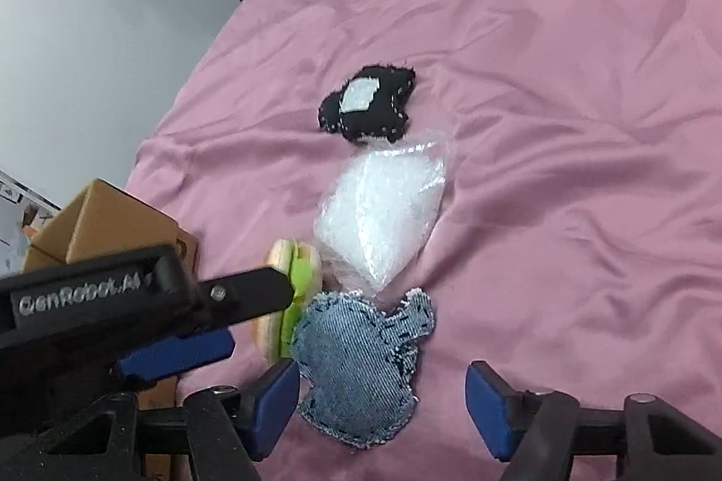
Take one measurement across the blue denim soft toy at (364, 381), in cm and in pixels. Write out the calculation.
True span ≈ 6.3 cm
Edge pixels: (361, 297), (368, 447)
Span in the image = √((368 - 361)² + (447 - 297)²) = 150 px
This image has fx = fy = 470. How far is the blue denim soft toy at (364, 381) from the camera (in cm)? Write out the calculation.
Depth = focal length × true span / span in the image = 470 × 6.3 / 150 = 19.7 cm
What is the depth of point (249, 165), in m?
0.34
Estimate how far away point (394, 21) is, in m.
0.32
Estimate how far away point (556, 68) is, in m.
0.22
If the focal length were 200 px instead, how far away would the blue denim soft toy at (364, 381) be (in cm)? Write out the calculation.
Depth = focal length × true span / span in the image = 200 × 6.3 / 150 = 8.4 cm
